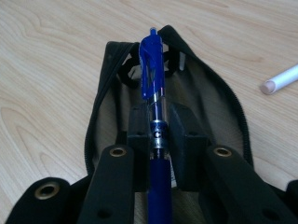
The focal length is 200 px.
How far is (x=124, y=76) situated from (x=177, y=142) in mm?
134

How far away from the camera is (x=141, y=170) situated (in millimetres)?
80

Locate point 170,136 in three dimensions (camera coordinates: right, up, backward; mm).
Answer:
(10, -12, -103)

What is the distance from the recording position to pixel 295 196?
59 millimetres

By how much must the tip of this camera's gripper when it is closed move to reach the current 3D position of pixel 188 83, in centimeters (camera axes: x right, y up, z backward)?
(3.8, 3.6, -9.9)

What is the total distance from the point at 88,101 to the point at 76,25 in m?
0.136

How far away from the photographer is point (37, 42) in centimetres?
28.2

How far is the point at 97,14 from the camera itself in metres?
0.294

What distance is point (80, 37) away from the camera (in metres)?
0.275

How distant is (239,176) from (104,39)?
0.250 m

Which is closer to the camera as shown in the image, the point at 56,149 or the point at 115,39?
the point at 56,149

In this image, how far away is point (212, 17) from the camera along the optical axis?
26.2 cm

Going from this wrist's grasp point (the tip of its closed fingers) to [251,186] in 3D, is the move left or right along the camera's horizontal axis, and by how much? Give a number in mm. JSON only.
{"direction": "right", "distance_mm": 26}

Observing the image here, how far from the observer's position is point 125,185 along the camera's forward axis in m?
0.058

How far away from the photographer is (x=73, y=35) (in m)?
0.280

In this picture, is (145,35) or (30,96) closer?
(30,96)

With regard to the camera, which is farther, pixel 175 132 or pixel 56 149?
pixel 56 149

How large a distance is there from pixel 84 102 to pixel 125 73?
6.0 centimetres

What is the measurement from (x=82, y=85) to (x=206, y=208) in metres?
0.202

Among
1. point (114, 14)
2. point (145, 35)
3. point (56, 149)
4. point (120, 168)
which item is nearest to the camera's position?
point (120, 168)

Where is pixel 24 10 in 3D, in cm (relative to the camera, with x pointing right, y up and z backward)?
(-20.8, 16.9, -32.5)

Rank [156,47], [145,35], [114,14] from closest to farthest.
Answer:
[156,47] < [145,35] < [114,14]

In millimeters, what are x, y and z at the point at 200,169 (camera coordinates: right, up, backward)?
(20, -22, -79)

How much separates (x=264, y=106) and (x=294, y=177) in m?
0.066

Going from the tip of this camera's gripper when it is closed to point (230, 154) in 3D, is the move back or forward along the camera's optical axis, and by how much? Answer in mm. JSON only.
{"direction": "back", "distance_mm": 39}

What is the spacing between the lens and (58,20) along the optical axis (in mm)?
300

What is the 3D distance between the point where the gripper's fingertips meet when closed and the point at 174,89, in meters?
0.111
